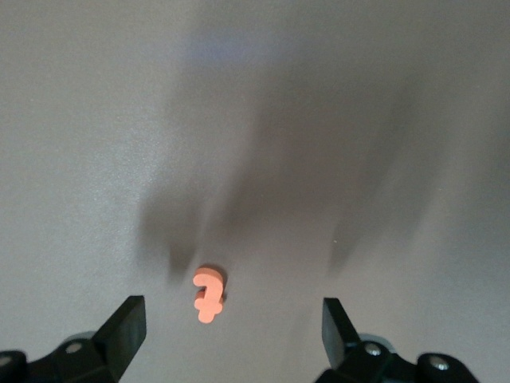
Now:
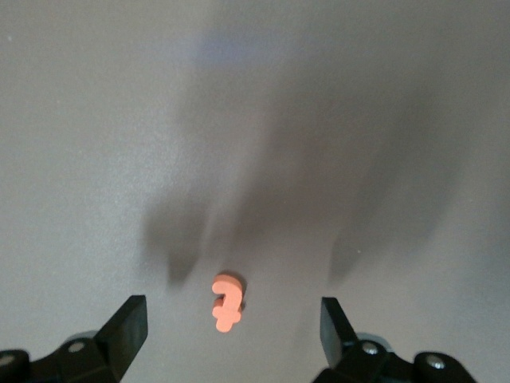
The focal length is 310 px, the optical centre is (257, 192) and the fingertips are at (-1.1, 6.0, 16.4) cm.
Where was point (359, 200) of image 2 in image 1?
[353, 192]
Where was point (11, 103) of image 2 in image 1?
out of view
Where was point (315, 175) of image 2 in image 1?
[308, 167]
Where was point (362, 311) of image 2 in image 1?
[357, 302]
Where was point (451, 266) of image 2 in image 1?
[437, 254]
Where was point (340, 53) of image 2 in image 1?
[329, 49]
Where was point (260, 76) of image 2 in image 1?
[249, 73]
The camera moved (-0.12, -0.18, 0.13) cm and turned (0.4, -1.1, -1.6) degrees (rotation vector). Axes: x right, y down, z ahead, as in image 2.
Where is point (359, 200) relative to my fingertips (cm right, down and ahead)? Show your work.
In image 1: (353, 192)
Lens distortion: small
Without the rotation = (353, 192) rotated by (-0.4, 1.1, 1.6) degrees = (359, 197)
Disparity in y = 197 − 200 = -3 px, too small to triangulate
Estimated depth ≈ 16.8 cm
Right of the camera = (x − centre x) × depth / focal length = (359 − 257) × 16.8 / 310 = 5.5 cm
Down from the camera = (y − centre y) × depth / focal length = (200 − 192) × 16.8 / 310 = 0.4 cm
From the fingertips = (right, down, depth) − fingertips = (5.5, 0.4, 16.8) − (-1.1, 6.0, 16.4) = (6.6, -5.6, 0.4) cm
If I closed now, would that point be between the fingertips? no
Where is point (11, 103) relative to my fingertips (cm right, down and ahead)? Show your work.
In image 1: out of view, so can't triangulate
Estimated depth ≈ 15.4 cm
Right of the camera ≈ -12.4 cm
Down from the camera ≈ -4.5 cm
From the fingertips = (right, down, depth) − fingertips = (-12.4, -4.5, 15.4) − (-1.1, 6.0, 16.4) = (-11.3, -10.5, -1.0) cm
If I closed now, would that point be between the fingertips? no
